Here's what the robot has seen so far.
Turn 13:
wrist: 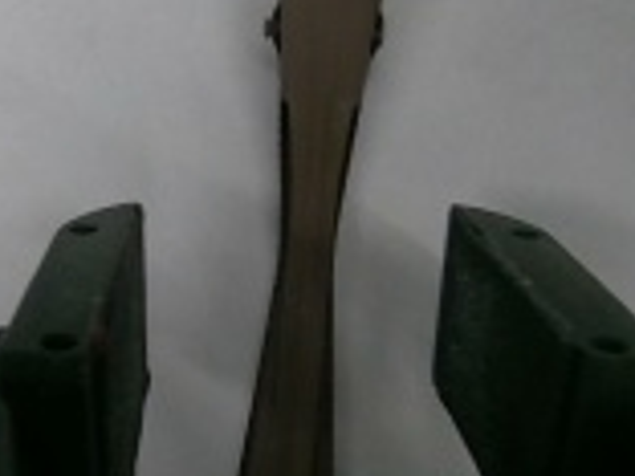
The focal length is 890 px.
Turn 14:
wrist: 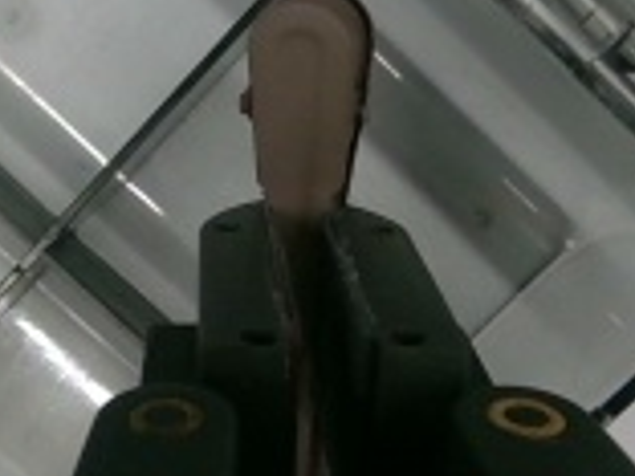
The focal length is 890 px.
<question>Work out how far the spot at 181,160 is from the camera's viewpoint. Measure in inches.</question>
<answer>Roughly 5.5 inches from the viewpoint.</answer>
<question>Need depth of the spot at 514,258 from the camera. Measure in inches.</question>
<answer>I'd estimate 5.7 inches.</answer>
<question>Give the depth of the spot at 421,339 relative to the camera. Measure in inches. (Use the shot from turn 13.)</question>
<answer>Its depth is about 4.8 inches.</answer>
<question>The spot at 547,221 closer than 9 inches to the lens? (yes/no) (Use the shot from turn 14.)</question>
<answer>Yes</answer>
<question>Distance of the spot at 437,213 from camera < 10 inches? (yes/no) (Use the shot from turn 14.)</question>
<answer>Yes</answer>
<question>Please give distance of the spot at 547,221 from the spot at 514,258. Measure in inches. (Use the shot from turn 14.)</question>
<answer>It's about 0.3 inches.</answer>
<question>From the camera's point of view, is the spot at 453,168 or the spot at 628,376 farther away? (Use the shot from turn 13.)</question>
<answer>Looks like the spot at 453,168.</answer>
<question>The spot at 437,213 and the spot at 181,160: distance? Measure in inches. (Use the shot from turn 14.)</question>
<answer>I'd say 1.6 inches.</answer>
